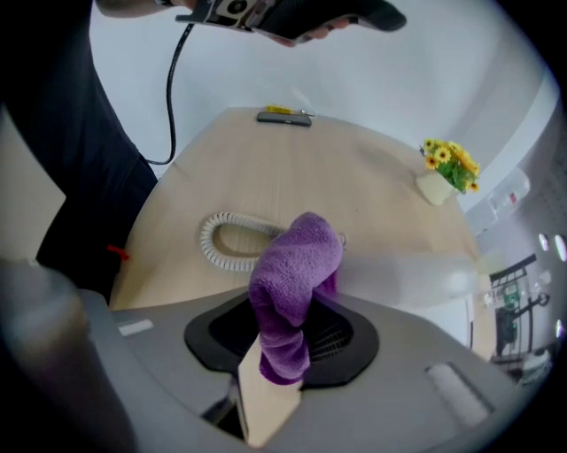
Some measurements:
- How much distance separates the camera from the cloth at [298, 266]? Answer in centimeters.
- 8.4 cm.
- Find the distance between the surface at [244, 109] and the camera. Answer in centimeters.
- 41.2 cm.
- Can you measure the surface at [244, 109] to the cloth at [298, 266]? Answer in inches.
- 23.5 in.
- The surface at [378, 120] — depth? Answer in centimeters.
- 44.3 cm.
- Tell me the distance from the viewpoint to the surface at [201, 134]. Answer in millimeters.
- 283 mm.
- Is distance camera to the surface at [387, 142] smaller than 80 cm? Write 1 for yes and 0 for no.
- 1
